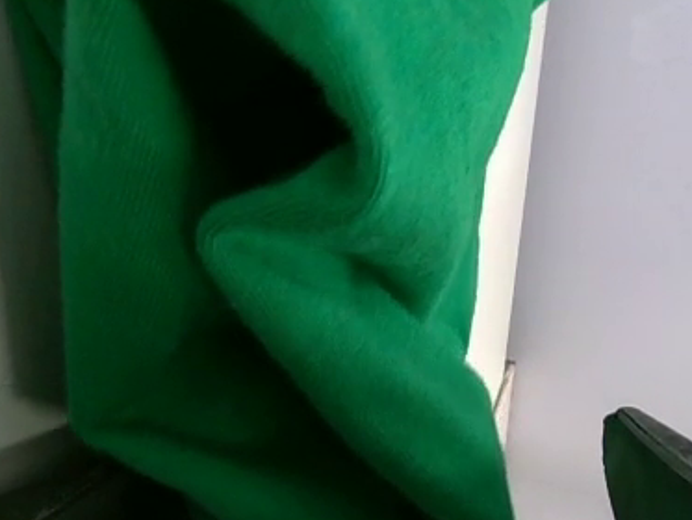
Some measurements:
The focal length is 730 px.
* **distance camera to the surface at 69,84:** 8 cm.
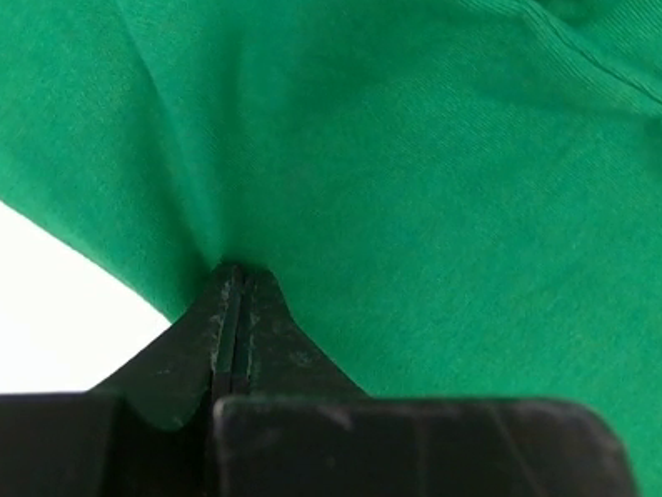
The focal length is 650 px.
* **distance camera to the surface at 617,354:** 15 cm.
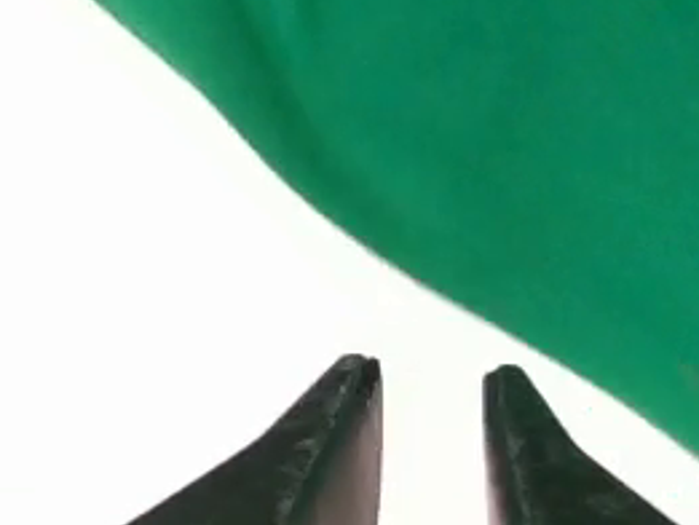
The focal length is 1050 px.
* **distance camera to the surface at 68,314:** 21 cm.
